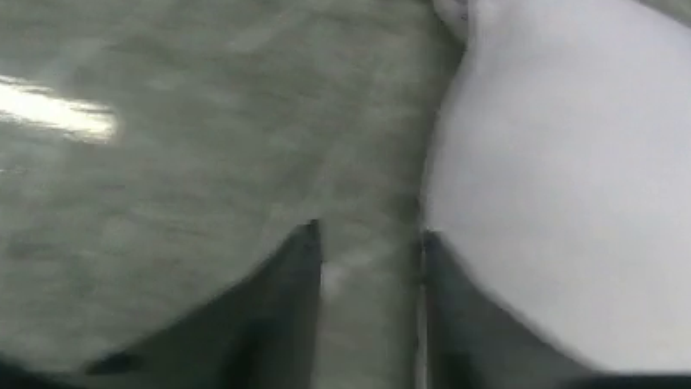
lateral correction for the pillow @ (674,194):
right
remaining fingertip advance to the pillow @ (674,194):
8cm
